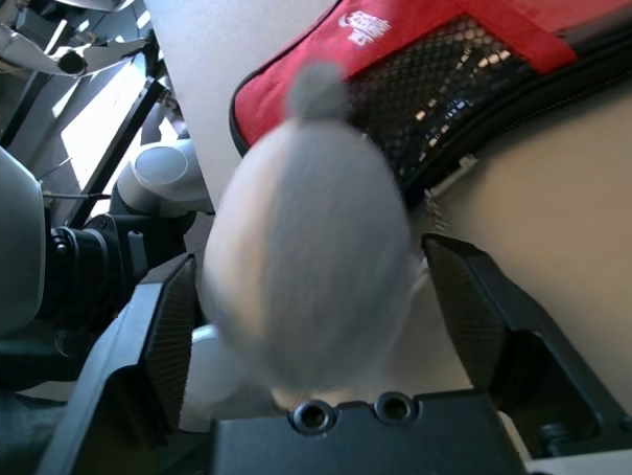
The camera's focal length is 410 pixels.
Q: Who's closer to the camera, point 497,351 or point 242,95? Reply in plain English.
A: In the comparison between point 497,351 and point 242,95, the closer to the camera is point 497,351.
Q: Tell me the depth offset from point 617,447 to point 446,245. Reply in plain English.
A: The extra depth of point 446,245 over point 617,447 is 6 cm.
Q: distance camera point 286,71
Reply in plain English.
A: Seen from the camera, point 286,71 lies at a depth of 22 cm.
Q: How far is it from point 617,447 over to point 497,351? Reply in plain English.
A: A straight line from point 617,447 to point 497,351 would be 3 cm long.
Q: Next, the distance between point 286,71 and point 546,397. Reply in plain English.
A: Going straight from point 286,71 to point 546,397 covers 20 cm.
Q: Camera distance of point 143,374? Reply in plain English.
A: The estimated depth of point 143,374 from the camera is 8 cm.
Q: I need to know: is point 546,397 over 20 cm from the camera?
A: No
